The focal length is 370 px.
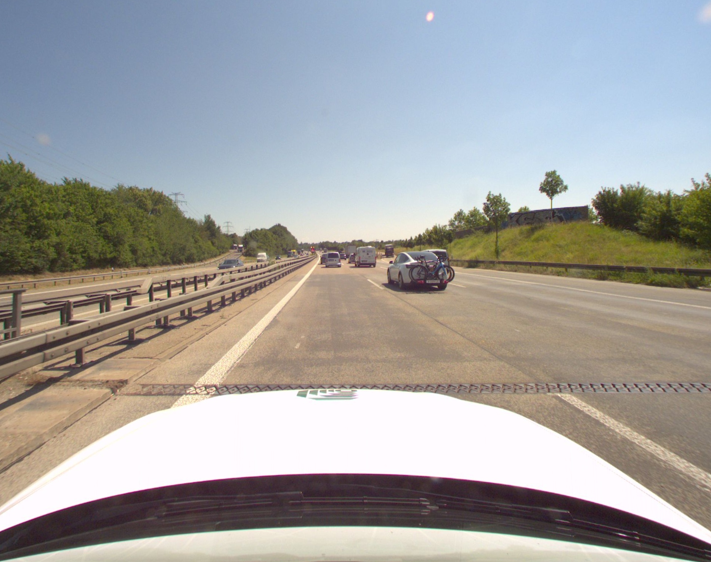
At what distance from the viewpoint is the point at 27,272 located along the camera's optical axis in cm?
3253

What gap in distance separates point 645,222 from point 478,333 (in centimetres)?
3530

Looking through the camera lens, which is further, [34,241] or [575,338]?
[34,241]

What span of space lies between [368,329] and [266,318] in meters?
2.66

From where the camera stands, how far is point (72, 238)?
38950 millimetres

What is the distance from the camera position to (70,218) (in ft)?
135

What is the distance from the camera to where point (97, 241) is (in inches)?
1744

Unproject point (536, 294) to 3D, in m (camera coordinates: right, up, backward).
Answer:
(6.17, -0.40, -13.56)

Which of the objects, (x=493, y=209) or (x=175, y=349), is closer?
(x=175, y=349)

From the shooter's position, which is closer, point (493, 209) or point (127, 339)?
point (127, 339)

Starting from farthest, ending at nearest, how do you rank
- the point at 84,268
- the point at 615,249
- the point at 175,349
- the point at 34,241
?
the point at 84,268 > the point at 34,241 > the point at 615,249 > the point at 175,349

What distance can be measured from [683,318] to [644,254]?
21.8m

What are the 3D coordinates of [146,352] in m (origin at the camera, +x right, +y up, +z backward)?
(-3.17, -1.06, -5.41)

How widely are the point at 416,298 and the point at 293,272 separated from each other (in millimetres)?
19084

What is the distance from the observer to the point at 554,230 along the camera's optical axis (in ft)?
124

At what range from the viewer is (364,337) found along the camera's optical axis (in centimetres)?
683

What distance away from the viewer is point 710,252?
83.4 ft

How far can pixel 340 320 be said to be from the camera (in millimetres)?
8430

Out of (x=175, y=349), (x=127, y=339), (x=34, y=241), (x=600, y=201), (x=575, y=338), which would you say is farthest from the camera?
(x=600, y=201)

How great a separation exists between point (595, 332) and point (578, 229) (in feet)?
112

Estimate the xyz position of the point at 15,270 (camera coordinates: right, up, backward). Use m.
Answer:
(-31.02, 0.84, -30.85)

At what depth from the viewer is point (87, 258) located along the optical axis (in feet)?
142

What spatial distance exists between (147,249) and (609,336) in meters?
70.7
